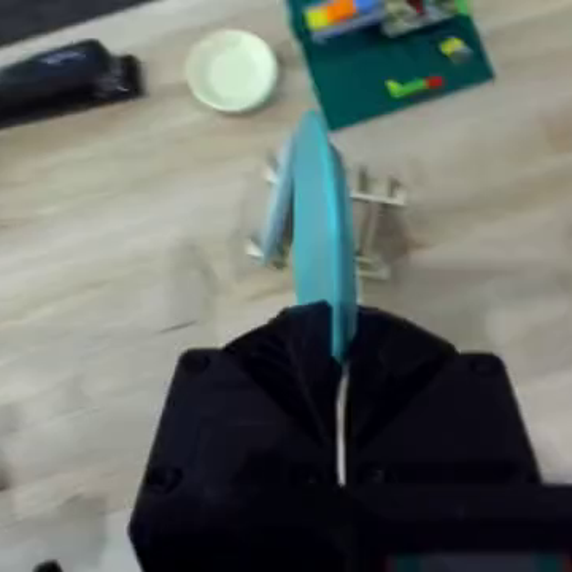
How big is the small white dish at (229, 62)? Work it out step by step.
Physical span ≈ 8.5 cm
Opposite edges: (186, 71), (278, 71)
Span in the image = 278 - 186 = 92 px
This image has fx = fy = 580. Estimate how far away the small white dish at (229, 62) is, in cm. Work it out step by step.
Depth = focal length × physical span / span in the image = 580 × 8.5 / 92 = 53.6 cm
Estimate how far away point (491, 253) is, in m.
0.51
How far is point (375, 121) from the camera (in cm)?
53.6
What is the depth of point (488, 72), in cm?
53.7
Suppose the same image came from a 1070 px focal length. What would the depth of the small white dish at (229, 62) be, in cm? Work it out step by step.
Depth = focal length × physical span / span in the image = 1070 × 8.5 / 92 = 98.9 cm
